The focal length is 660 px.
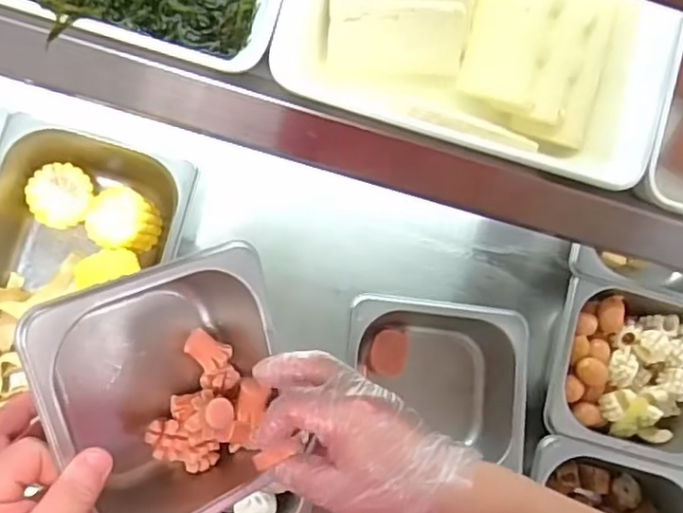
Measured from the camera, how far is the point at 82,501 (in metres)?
0.35

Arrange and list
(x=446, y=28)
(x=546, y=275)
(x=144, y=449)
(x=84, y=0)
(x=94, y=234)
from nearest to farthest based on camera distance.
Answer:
(x=84, y=0), (x=446, y=28), (x=144, y=449), (x=94, y=234), (x=546, y=275)

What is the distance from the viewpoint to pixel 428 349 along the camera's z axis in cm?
67.9

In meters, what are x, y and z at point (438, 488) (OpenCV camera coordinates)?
(0.053, 0.128, 0.362)

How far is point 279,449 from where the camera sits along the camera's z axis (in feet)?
1.36

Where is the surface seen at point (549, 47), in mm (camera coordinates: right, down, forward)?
(117, -117, 391)

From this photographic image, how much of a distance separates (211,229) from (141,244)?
0.581 feet

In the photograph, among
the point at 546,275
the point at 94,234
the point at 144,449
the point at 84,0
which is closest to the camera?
the point at 84,0

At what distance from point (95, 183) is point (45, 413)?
1.088ft

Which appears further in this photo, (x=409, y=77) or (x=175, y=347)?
(x=175, y=347)

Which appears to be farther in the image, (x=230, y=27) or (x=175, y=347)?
(x=175, y=347)

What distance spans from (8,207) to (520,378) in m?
0.51

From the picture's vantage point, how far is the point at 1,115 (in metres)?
0.59

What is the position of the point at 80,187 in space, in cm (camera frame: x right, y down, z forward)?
(-25.3, -6.6, 63.1)

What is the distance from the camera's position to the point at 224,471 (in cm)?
46.9

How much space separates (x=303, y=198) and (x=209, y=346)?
353 mm

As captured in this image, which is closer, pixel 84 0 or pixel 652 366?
pixel 84 0

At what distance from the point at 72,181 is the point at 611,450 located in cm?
57.0

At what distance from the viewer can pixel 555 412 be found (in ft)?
2.06

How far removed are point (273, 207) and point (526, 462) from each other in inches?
15.82

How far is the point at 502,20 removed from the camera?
398 millimetres

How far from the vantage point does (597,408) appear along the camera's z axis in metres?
0.67

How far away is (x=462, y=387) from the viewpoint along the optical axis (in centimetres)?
68.1
